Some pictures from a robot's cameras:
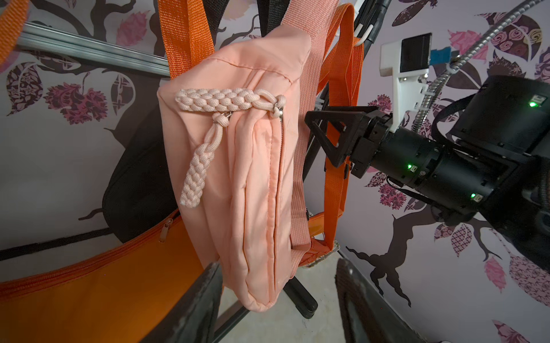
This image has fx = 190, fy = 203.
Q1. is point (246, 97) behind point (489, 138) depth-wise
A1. no

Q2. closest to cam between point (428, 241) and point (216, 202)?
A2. point (216, 202)

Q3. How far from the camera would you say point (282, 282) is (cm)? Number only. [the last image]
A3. 19.9

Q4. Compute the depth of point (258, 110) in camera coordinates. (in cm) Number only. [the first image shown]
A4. 13.9

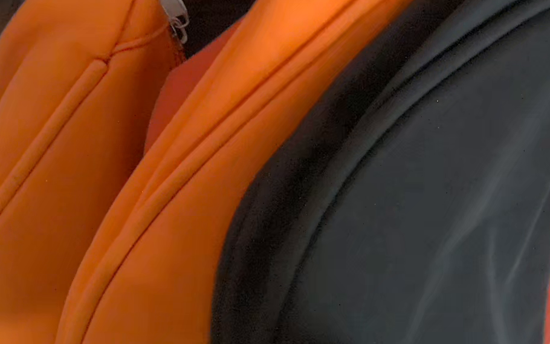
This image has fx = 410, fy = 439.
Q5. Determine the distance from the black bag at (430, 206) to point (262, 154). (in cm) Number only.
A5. 4.0

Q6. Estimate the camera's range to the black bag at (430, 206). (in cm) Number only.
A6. 8.9

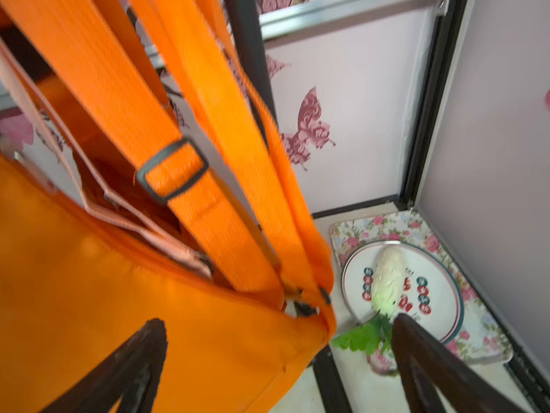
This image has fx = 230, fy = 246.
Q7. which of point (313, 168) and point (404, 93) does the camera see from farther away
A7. point (313, 168)

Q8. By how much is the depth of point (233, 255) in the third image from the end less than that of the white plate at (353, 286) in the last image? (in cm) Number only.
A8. 32.2

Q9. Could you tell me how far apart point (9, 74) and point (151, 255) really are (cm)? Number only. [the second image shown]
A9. 7.6

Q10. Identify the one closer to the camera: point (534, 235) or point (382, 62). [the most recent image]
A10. point (534, 235)

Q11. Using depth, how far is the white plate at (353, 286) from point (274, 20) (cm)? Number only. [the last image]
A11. 47.0

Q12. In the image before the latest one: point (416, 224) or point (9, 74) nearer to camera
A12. point (416, 224)

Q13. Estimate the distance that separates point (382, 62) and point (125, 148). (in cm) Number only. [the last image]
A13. 48.8

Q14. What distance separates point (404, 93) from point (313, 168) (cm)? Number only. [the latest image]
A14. 24.9

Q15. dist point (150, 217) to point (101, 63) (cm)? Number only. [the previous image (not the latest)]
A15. 5.9

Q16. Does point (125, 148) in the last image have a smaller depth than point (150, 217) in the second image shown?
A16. no

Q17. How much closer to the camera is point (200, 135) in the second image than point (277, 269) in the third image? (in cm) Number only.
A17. 11.2

